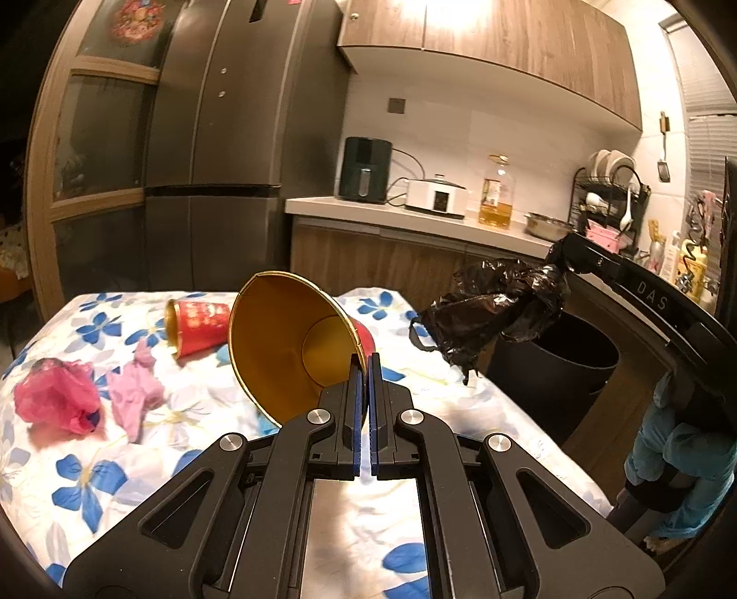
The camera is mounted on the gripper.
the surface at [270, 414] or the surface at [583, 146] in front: the surface at [270, 414]
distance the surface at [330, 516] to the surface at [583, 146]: 183 cm
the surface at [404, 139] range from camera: 127 cm
